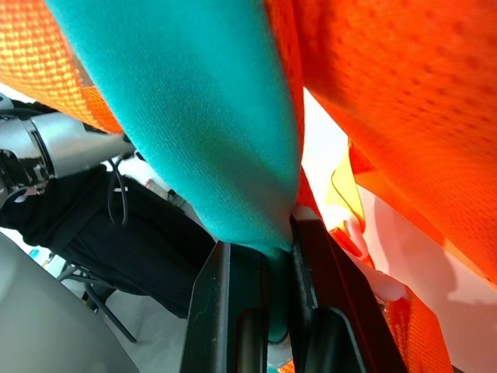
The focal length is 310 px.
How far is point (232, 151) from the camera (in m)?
0.061
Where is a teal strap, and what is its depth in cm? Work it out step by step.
Pixel: (187, 71)
Endpoints: (140, 151), (280, 66)
Apparent size = √((280 − 140)² + (151 − 66)²) = 164 px
True size ≈ 3.0 cm
Depth = focal length × true size ÷ apparent size = 310 × 3.0 ÷ 164 = 5.7 cm
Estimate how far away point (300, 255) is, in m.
0.064
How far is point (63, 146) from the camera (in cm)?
26.7
